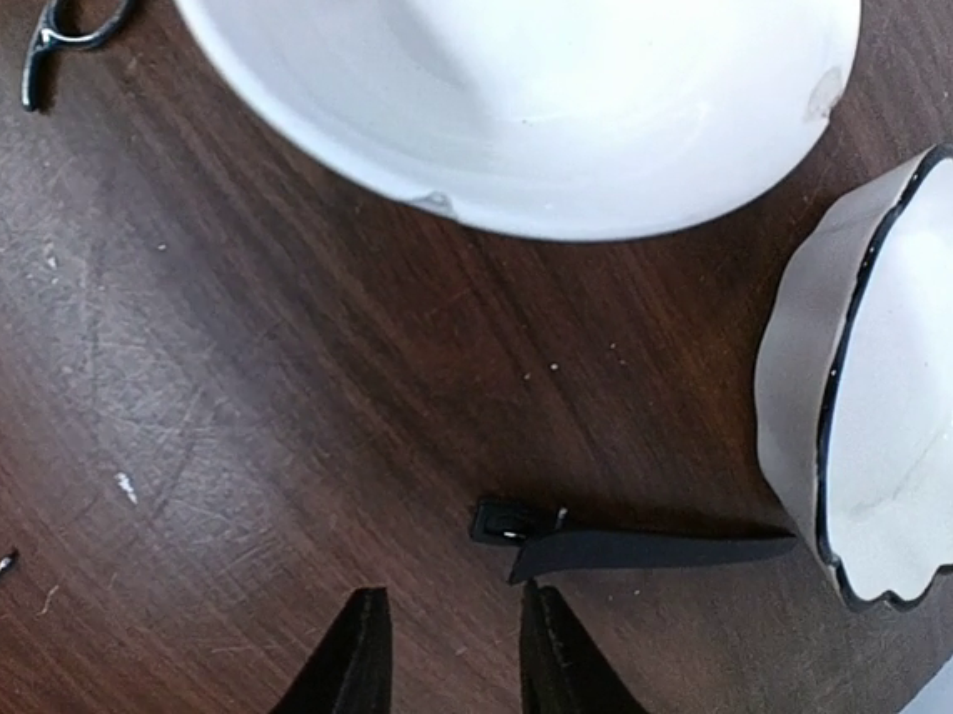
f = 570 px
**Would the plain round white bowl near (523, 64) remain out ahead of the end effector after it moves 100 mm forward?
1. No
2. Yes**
1

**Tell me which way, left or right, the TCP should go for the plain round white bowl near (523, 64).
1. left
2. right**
2

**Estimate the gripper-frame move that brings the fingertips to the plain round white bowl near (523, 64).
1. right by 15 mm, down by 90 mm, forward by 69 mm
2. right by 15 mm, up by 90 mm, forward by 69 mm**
2

